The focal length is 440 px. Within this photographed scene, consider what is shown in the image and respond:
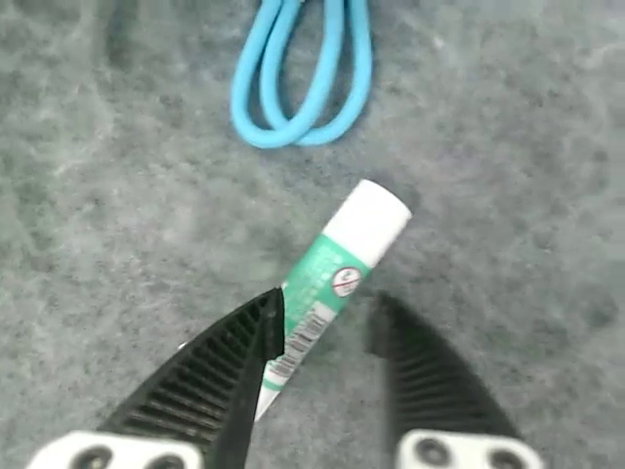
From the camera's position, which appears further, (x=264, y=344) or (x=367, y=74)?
(x=367, y=74)

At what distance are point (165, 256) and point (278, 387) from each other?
0.183 ft

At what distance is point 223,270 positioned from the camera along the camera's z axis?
0.478 feet

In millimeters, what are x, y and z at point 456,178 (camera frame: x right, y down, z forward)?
(47, -20, 153)

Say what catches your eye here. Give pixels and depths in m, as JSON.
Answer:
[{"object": "green-and-white glue stick", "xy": [341, 270], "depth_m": 0.130}]

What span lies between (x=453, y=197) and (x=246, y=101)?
0.253 feet

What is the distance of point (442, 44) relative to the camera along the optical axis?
15.1cm

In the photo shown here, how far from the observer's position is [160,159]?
14.4cm

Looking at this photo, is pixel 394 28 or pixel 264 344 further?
pixel 394 28

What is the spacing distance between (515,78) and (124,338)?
15.8 cm

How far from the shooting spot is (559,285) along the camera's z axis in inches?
6.12

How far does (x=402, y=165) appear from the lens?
0.151 metres

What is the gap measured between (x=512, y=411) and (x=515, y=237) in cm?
6.1

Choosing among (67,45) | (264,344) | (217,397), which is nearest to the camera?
(217,397)

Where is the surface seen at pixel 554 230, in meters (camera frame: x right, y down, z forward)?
(0.082, -0.002, 0.156)

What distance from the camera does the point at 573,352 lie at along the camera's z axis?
0.511 feet

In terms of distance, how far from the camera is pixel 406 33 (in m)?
0.150

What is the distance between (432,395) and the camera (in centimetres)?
9.3
